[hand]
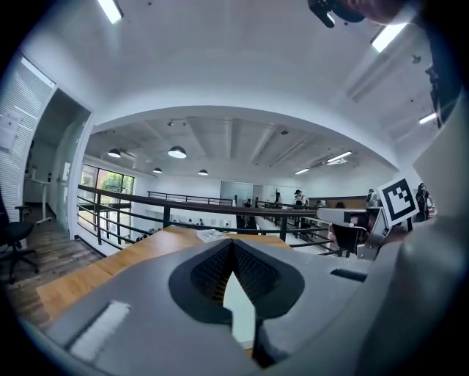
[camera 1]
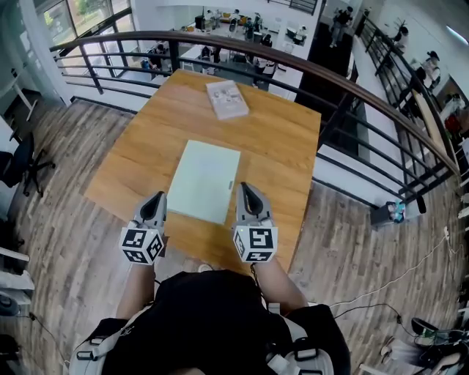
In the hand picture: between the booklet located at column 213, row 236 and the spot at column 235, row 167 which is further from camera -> spot at column 235, row 167
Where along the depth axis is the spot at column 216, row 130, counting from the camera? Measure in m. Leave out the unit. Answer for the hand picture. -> 4.19
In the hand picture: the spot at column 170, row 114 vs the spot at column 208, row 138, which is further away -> spot at column 208, row 138
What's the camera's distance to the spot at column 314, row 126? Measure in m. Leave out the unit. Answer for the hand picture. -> 1.24
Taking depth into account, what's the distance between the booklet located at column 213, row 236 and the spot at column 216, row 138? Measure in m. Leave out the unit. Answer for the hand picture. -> 4.82
